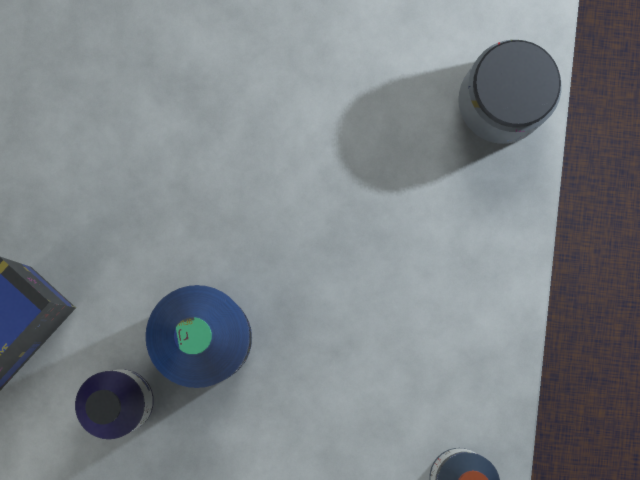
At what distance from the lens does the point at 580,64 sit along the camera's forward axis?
267.2 cm

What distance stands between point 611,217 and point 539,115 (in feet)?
3.285

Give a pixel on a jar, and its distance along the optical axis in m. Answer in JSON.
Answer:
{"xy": [510, 91], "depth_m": 1.687}

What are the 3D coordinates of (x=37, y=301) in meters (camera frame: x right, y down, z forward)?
(-0.245, 0.053, 1.576)

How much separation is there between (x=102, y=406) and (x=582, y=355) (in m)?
1.205

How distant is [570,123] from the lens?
266.6cm

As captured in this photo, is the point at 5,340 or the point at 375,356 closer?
the point at 5,340

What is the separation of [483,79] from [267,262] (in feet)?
0.940

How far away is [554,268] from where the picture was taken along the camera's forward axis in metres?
2.653

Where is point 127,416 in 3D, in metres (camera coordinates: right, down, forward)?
(-0.172, 0.158, 1.623)

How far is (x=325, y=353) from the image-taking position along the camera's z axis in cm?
179.0

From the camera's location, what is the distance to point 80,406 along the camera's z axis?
163.0 centimetres

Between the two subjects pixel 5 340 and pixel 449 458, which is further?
pixel 449 458

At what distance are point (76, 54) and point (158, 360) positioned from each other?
0.400 metres

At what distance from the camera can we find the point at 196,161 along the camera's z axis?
70.80 inches

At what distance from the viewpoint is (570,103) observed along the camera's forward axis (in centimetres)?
266.8

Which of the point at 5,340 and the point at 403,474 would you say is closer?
the point at 5,340

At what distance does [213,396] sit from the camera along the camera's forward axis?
178.5 centimetres
